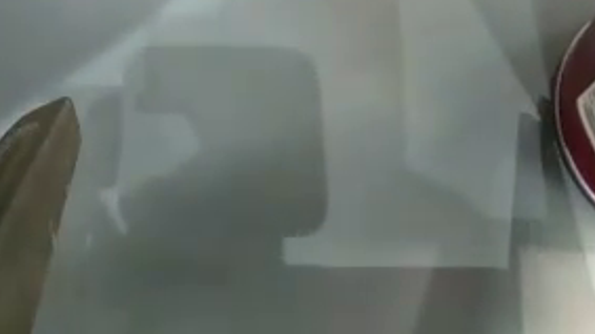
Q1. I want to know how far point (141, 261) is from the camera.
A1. Looks like 15.6 cm.

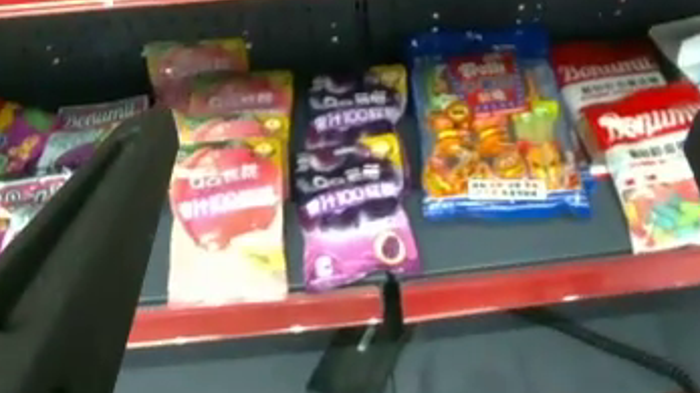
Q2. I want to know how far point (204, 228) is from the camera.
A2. Looks like 64.3 cm.

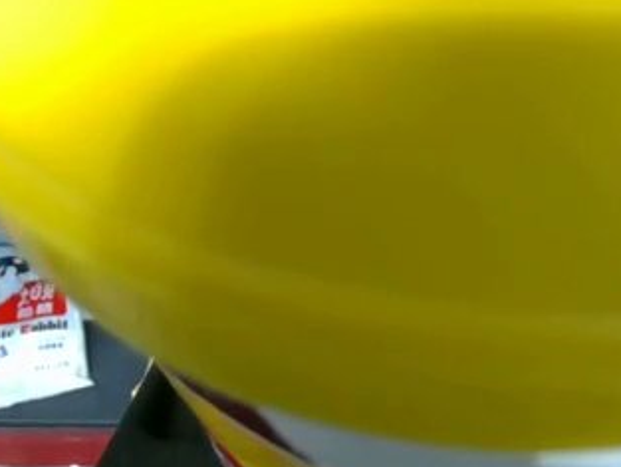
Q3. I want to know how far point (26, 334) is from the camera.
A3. Looks like 62.4 cm.

